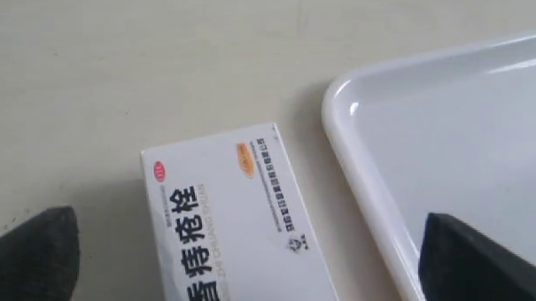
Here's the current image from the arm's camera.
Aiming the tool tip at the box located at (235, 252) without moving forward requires 0.007 m to the left and 0.018 m down.
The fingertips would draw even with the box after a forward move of 0.019 m.
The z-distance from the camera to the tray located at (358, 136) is 0.226 m.
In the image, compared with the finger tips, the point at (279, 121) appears higher.
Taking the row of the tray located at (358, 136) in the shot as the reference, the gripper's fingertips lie below it.
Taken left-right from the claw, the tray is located 0.054 m to the right.
